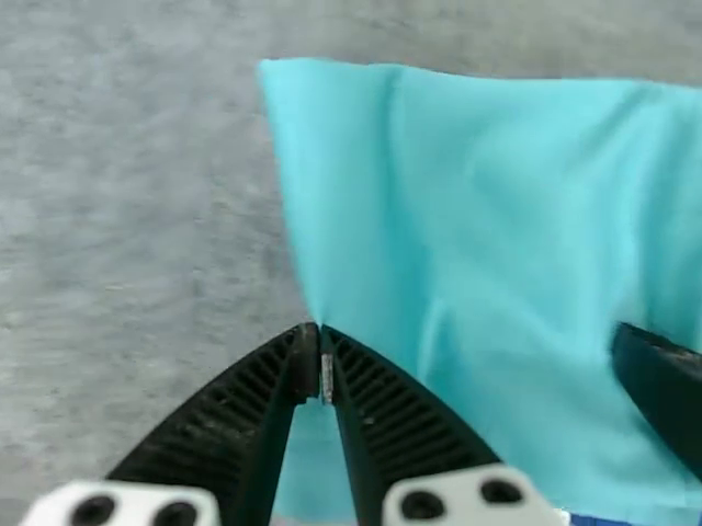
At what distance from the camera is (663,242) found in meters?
0.15

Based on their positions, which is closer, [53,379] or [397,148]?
[397,148]

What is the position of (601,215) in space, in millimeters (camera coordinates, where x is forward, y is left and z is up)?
(155, -82, 13)

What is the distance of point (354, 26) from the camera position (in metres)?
0.25

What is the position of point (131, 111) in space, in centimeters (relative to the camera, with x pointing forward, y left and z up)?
(22.1, 9.1, 6.4)

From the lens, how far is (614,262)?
0.15 metres

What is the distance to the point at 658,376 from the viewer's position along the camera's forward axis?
0.14 meters

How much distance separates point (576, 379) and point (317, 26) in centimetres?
19.3

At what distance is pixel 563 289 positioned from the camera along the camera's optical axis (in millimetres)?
156

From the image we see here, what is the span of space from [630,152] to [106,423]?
0.23m

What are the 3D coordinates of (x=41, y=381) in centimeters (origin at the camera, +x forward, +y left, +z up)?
(21.2, 12.5, -5.3)

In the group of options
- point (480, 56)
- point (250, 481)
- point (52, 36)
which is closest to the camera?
point (250, 481)

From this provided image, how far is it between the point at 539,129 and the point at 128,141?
0.551ft

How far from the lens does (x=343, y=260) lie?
0.515 feet

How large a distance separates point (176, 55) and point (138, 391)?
0.497 feet

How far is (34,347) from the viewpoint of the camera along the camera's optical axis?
212 millimetres

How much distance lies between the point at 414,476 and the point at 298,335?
5.2cm

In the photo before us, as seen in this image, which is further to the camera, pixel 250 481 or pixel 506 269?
pixel 506 269

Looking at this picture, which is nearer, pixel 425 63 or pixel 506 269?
pixel 506 269

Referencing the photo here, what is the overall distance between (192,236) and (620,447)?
18.3 cm

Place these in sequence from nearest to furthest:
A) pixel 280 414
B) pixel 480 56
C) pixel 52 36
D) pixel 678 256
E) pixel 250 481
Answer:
pixel 250 481, pixel 280 414, pixel 678 256, pixel 52 36, pixel 480 56

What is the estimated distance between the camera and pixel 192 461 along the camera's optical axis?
3.33 inches

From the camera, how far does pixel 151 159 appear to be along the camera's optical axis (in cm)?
22.4
